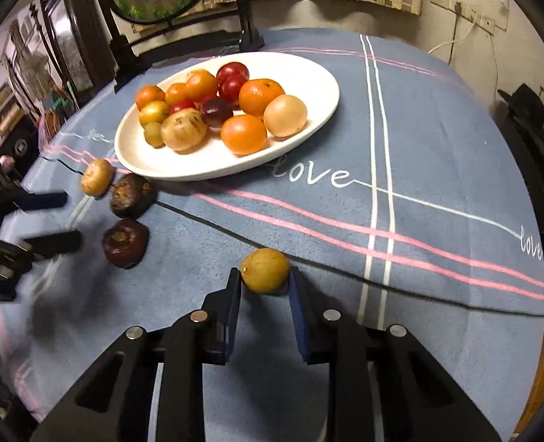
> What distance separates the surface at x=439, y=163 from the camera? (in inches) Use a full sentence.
From the lens, the surface at x=439, y=163 is about 6.1 inches away.
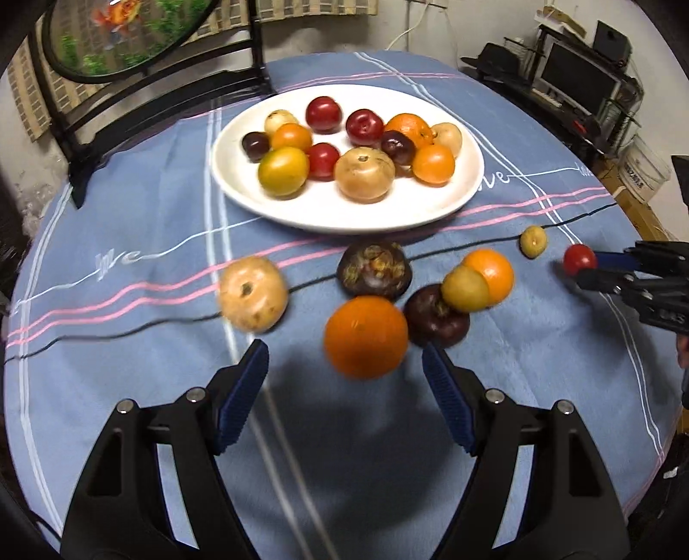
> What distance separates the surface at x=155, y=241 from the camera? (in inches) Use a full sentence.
From the lens, the surface at x=155, y=241 is about 7.5 inches away.
